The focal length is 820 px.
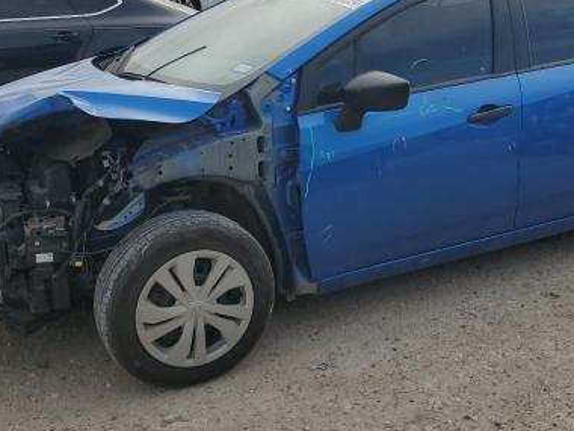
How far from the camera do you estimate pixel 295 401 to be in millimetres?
3200

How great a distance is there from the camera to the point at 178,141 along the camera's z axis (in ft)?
10.7

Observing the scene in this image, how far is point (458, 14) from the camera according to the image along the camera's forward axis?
371 centimetres

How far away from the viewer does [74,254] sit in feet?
10.6

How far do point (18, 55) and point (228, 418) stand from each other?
451 centimetres

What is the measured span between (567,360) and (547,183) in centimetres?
89

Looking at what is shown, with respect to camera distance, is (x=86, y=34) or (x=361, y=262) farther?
(x=86, y=34)

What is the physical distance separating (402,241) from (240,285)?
780 mm

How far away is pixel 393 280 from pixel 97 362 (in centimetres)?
152

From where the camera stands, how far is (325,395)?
10.6 feet

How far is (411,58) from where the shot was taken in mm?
3575

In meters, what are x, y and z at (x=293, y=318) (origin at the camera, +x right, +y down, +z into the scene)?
(0.03, 0.47, 3.86)

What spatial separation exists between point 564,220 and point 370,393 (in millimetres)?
1524

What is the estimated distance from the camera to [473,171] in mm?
3627

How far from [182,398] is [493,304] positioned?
5.16ft

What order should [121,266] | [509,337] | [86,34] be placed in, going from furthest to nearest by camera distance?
[86,34], [509,337], [121,266]

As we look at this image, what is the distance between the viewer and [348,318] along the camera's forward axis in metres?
3.85

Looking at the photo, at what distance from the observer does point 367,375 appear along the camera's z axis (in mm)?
3359

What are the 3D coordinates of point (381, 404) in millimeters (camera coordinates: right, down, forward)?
(359, 713, 3154)

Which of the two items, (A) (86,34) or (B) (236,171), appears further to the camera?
(A) (86,34)

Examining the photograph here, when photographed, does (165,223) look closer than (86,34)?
Yes

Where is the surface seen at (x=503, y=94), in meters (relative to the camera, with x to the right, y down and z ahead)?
(0.99, -0.55, 3.69)

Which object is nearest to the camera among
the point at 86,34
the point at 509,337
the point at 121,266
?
the point at 121,266
